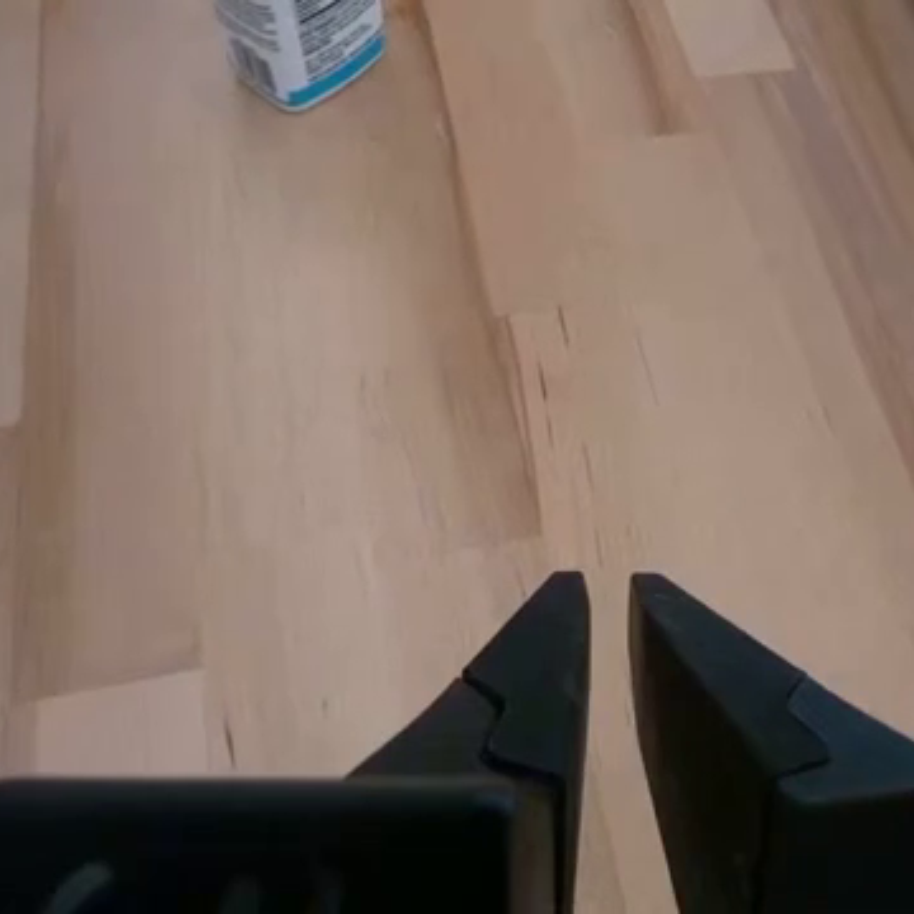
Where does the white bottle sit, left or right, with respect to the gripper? left
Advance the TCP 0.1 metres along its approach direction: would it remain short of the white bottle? yes
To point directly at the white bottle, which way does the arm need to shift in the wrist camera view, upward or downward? up
